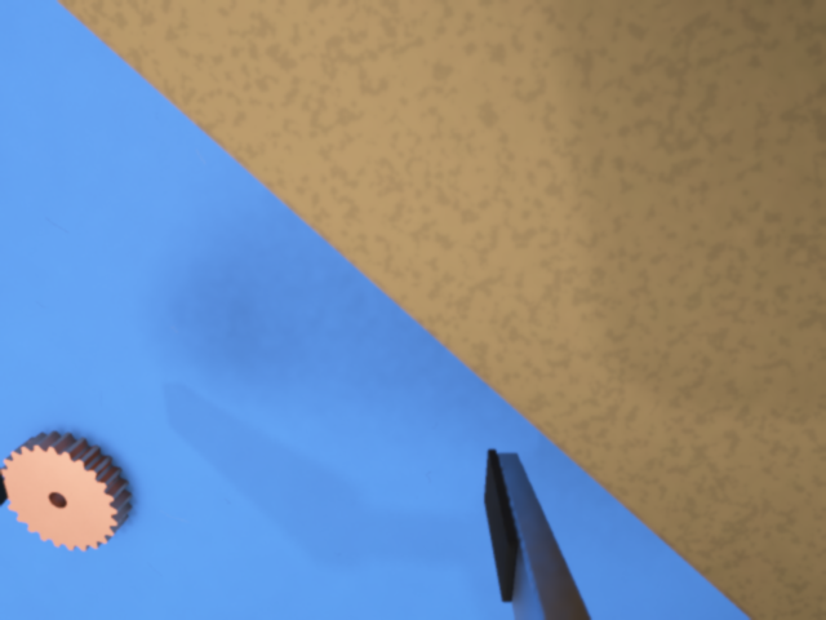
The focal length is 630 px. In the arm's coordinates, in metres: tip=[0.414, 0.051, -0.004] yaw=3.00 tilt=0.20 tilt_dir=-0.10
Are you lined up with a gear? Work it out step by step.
Gear: at (66, 490)
Going straight down, the gripper lands at: (311, 377)
Gap right in the image ≈ -0.075 m
Gap up in the image ≈ -0.043 m
Image right, in the arm's axes = (cos(yaw), sin(yaw)) = (cos(3.00), sin(3.00)) = (-0.990, 0.141)
Image up, in the arm's axes = (-sin(yaw), cos(yaw)) = (-0.141, -0.990)
Move = gap right × image right + gap up × image up = -0.075 × (-0.990, 0.141) + (-0.043) × (-0.141, -0.990) = (0.080, 0.032) m
Target = tip + move = (0.414, 0.051) + (0.080, 0.032) = (0.494, 0.083) m
Length of the move = √(0.080² + 0.032²) = 0.086 m
Lined up (within 0.02 m)? 0.086 ≥ 0.02, so no
